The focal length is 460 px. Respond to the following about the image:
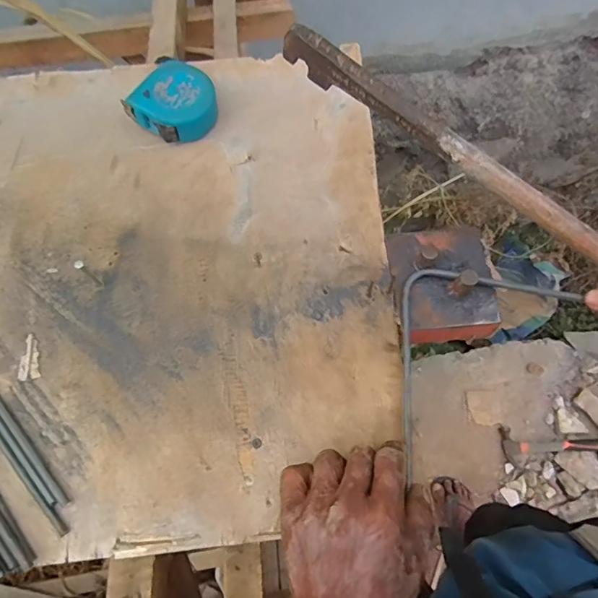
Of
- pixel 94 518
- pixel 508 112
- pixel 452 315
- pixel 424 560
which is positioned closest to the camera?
pixel 424 560

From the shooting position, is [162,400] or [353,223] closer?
[162,400]

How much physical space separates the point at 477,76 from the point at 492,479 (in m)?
1.159

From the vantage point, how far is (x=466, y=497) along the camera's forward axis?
1256mm

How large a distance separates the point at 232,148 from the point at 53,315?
0.799 feet

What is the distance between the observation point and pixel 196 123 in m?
0.475

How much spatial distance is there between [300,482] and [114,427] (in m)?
0.167

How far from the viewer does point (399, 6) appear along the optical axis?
3.656 feet

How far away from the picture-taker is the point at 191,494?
1.195ft

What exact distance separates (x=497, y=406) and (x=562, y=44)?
105.4 centimetres

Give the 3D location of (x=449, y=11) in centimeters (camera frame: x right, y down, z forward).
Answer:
(37.7, -71.9, 114.2)

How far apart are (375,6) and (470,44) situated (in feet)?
1.042

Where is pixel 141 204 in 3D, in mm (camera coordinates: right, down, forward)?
(-161, -96, 465)

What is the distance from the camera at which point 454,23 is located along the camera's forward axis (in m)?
1.178

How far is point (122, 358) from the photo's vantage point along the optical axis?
40.6cm

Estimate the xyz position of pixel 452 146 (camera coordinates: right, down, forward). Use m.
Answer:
(0.122, -0.121, 0.363)

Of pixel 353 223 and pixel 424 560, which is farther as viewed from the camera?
pixel 353 223

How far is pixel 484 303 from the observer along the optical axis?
1.359 ft

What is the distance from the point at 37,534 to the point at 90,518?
4.0 centimetres

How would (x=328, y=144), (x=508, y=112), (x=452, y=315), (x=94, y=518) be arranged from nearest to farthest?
(x=94, y=518)
(x=452, y=315)
(x=328, y=144)
(x=508, y=112)

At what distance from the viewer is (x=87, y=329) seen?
1.366 ft

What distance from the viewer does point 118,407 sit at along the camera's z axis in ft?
1.283

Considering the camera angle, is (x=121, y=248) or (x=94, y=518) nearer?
(x=94, y=518)
